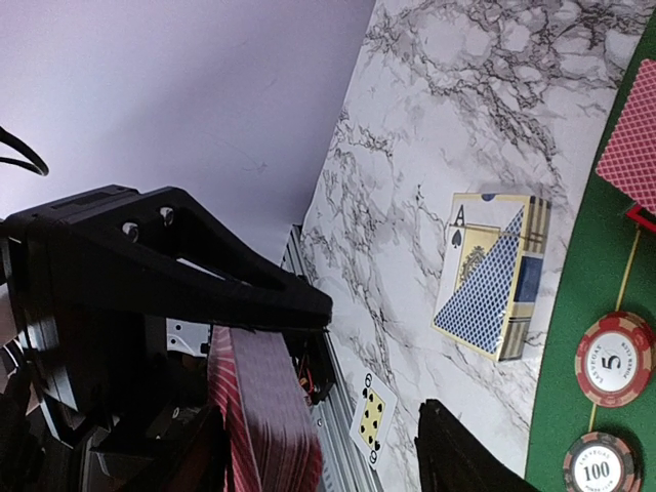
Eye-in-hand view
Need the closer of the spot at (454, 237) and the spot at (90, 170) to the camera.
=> spot at (454, 237)
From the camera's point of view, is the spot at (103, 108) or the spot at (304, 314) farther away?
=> spot at (103, 108)
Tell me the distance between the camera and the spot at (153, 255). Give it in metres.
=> 0.086
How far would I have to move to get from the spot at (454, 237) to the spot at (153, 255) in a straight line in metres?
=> 0.182
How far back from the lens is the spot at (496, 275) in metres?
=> 0.176
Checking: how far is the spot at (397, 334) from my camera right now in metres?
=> 0.295
